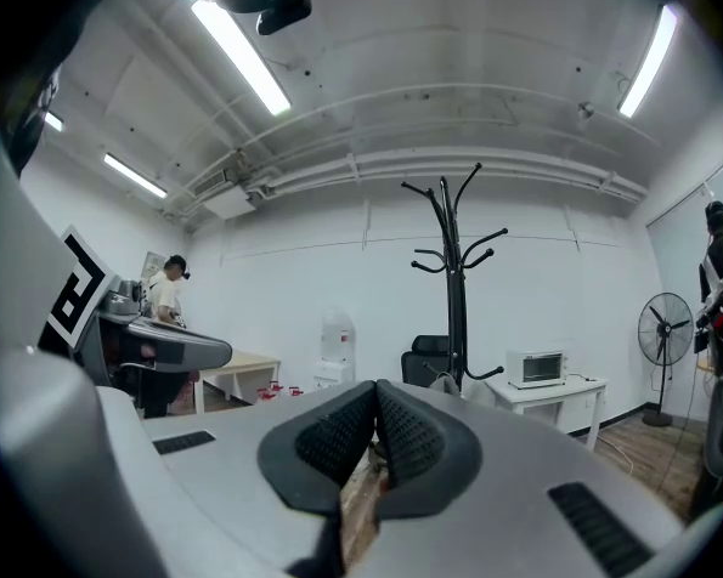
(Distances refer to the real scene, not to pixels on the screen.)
direct distance the spot at pixel (316, 146)–the spot at pixel (425, 328)	2.62 metres
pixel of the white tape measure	Not found
depth of the spot at pixel (514, 392)	0.96 metres
